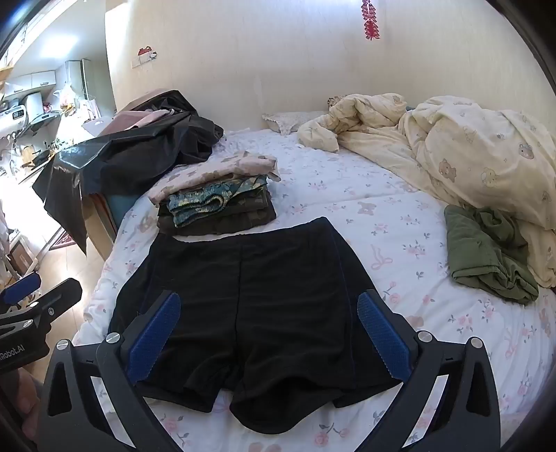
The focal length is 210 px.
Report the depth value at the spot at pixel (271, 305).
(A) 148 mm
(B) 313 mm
B
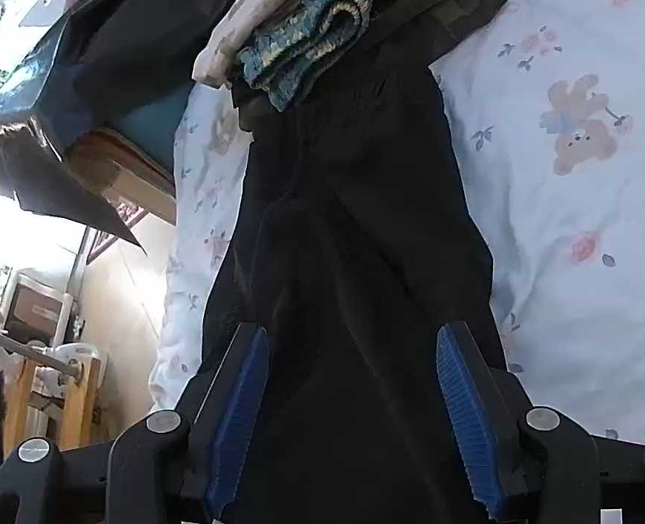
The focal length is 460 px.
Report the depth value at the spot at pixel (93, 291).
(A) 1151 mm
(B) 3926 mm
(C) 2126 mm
C
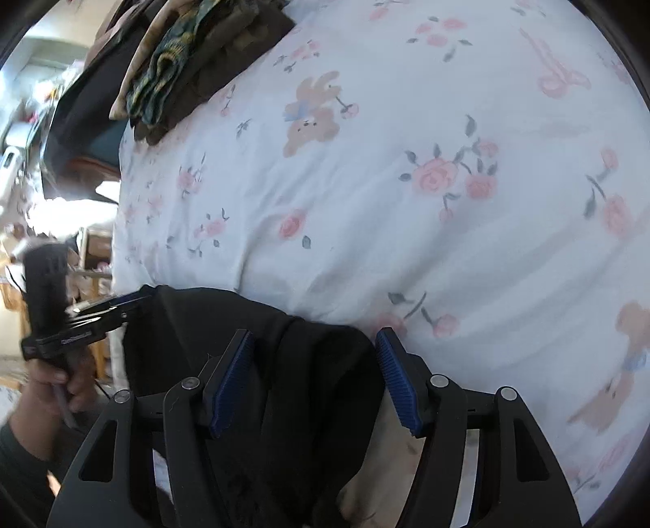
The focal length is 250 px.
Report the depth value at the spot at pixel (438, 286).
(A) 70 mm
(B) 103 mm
B
